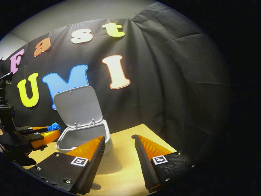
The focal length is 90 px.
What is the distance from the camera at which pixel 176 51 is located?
1.819ft

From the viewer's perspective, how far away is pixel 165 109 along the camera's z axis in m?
0.794

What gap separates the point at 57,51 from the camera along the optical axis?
422 millimetres

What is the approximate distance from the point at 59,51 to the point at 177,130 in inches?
52.42

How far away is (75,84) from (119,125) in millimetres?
513

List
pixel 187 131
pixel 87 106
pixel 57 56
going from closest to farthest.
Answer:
pixel 87 106 < pixel 57 56 < pixel 187 131

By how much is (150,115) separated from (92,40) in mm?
933

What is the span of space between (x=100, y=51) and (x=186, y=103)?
84.1 centimetres

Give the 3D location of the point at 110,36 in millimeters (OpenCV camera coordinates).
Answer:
(-157, -642, 603)

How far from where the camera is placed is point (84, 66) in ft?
1.778

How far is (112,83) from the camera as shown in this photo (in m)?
0.649

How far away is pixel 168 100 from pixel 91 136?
0.693 metres

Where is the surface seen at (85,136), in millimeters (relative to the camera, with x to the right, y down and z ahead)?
(-224, 222, 361)

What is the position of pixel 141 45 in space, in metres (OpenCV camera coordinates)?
(0.133, -0.594, 0.721)

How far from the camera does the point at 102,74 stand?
0.611 metres

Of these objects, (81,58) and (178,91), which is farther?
(178,91)

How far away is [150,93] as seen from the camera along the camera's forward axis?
30.41 inches

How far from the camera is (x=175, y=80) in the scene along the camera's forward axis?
65.6cm

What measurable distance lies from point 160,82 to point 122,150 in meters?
0.705

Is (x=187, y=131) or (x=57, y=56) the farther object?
(x=187, y=131)

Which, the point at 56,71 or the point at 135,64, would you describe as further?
the point at 135,64

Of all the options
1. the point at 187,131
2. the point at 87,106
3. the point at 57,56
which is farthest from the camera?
the point at 187,131

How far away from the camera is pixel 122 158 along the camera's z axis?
395 mm
